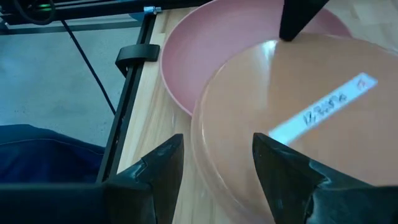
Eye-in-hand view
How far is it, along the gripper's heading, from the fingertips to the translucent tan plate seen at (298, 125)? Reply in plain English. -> The gripper's remaining advance to be level with the translucent tan plate seen at (298, 125) is 3.0 cm.
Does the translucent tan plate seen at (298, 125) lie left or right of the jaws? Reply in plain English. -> The lateral correction needed for the translucent tan plate seen at (298, 125) is to the right.
